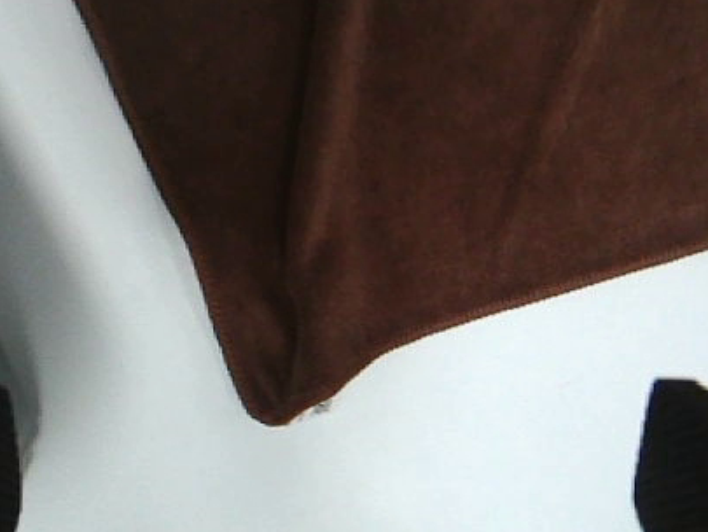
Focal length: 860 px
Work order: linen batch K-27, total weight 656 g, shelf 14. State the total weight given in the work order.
656 g

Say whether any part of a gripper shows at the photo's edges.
Yes, dark gripper tips show.

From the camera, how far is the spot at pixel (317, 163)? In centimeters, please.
approx. 31.7 centimetres

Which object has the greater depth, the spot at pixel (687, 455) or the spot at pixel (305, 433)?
the spot at pixel (305, 433)

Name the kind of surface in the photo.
A plain white surface

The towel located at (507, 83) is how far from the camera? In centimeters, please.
approx. 33.4 centimetres

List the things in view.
A piece of fabric on a flat surface, with dark gripper tips at the edges.

